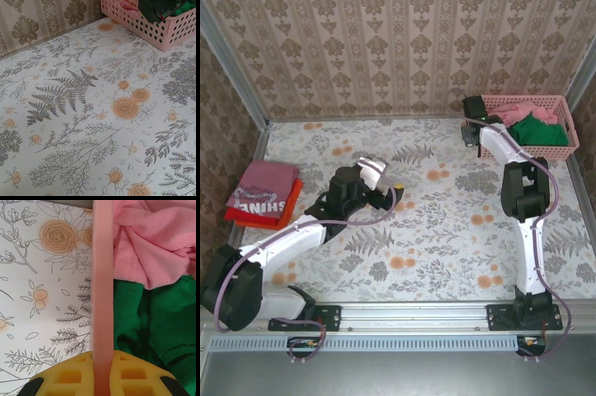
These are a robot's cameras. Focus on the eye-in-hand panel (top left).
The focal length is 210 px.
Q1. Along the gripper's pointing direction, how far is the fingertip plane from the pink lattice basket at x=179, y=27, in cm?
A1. 37.1

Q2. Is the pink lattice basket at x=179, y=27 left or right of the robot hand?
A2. right

